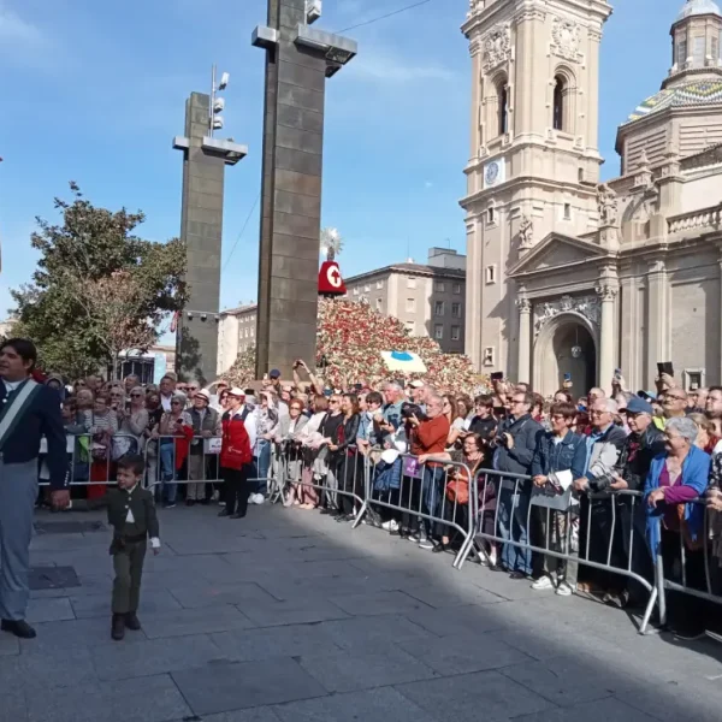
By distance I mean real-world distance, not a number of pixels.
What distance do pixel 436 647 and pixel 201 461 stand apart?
676 centimetres

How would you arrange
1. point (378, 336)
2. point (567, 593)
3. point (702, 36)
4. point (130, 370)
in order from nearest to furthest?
point (567, 593) → point (378, 336) → point (130, 370) → point (702, 36)

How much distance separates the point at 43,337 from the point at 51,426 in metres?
17.8

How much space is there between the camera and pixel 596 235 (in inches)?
1371

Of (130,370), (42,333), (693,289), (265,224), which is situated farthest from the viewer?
(130,370)

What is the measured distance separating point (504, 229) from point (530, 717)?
4029 cm

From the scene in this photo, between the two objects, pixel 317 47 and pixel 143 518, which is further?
pixel 317 47

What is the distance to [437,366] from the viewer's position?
27469 millimetres

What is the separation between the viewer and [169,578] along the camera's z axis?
6625 mm

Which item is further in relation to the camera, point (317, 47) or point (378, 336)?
point (378, 336)

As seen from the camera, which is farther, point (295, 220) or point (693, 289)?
point (693, 289)

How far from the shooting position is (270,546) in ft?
26.5

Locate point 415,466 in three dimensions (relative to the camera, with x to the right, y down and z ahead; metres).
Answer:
(0.65, 1.25, 8.55)

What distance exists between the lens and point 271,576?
6.75m

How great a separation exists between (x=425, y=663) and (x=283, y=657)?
0.92 metres

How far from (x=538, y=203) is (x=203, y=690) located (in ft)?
131

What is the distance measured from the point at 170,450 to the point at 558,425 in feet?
20.3

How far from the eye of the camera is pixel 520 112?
41.5 m

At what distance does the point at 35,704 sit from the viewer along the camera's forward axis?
3.88 meters

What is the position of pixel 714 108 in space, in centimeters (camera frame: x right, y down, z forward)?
(2012, -1436, 4109)

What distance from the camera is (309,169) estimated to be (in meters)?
15.9

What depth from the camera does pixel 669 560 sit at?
223 inches

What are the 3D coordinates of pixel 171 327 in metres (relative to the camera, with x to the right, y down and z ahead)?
(-6.18, -1.08, 23.53)
